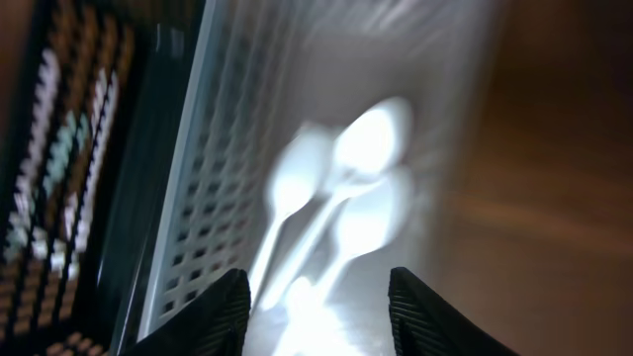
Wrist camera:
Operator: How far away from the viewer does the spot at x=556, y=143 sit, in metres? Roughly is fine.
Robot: about 0.18 metres
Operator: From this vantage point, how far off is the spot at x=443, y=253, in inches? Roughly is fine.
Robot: about 8 inches
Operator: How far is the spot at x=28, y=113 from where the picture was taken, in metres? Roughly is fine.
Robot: about 0.20 metres
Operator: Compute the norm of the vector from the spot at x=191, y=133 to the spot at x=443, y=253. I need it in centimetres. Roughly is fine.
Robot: about 17 centimetres
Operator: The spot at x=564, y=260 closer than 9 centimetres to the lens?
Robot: no
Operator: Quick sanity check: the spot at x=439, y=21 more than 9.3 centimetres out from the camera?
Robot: yes
